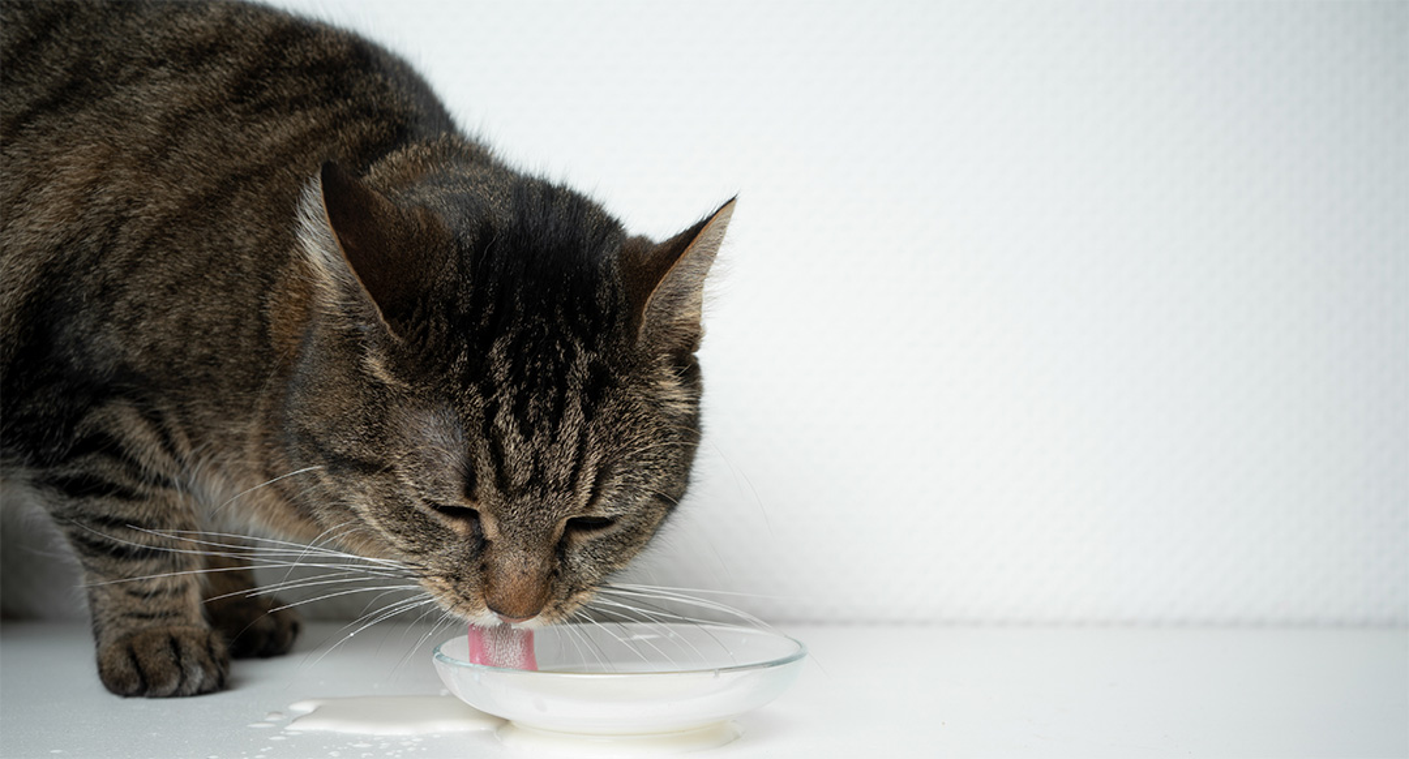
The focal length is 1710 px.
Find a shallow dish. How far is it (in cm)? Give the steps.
Position in the image: (630, 681)
Edges: (446, 686), (796, 674)
Span in pixels = √((796 − 446)² + (686 − 674)²) = 350 px
Actual span ≈ 10.8 cm
Depth = focal length × actual span ÷ span in pixels = 1710 × 10.8 ÷ 350 = 52.8 cm
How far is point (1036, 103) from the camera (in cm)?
76.6
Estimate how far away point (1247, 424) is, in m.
0.78
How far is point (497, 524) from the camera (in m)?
0.53
